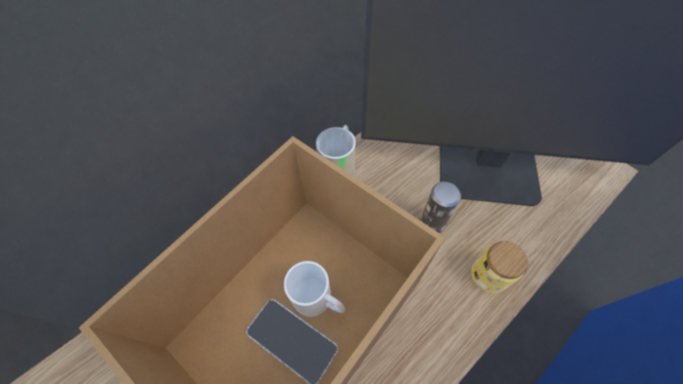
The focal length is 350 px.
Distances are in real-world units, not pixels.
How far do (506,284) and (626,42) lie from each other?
1.359 ft

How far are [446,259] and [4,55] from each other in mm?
808

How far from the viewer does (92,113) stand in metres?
0.656

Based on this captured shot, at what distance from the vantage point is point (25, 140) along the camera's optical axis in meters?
0.608

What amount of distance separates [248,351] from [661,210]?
1682 millimetres

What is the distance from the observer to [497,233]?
0.740 m

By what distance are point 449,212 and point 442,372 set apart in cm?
28.1

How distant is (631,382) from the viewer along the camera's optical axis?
72.5 centimetres

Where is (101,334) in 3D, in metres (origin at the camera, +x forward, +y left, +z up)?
(0.461, 0.314, -0.187)

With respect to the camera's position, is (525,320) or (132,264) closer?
(132,264)

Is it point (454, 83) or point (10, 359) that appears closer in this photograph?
point (454, 83)

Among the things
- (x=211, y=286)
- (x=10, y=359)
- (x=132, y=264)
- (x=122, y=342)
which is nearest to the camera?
(x=122, y=342)

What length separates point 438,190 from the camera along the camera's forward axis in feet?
2.103

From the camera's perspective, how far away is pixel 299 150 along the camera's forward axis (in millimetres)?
602

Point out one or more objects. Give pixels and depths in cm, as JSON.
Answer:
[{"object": "can", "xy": [440, 206], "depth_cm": 63.3}, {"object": "jar", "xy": [499, 267], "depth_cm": 60.1}, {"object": "mug", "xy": [338, 147], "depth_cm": 81.8}, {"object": "monitor", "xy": [524, 85], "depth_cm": 59.6}]

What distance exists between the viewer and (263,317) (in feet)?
2.143

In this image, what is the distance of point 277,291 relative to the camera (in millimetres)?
685

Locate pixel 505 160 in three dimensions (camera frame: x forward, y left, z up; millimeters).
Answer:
(787, -366, 71)
